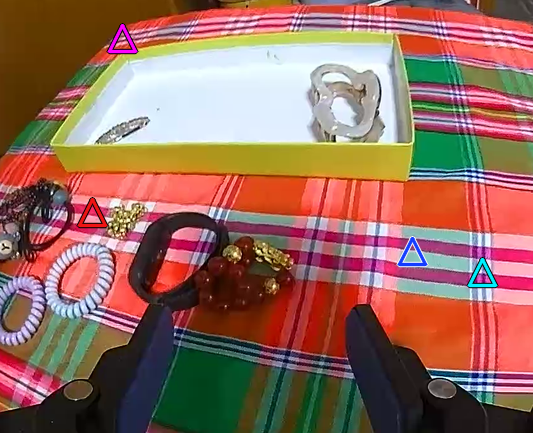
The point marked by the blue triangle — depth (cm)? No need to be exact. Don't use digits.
Twenty-one centimetres

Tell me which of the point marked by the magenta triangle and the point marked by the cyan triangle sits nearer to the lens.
The point marked by the cyan triangle

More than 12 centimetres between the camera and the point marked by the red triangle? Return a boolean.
True

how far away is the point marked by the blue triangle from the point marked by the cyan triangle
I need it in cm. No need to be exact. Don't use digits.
Four centimetres

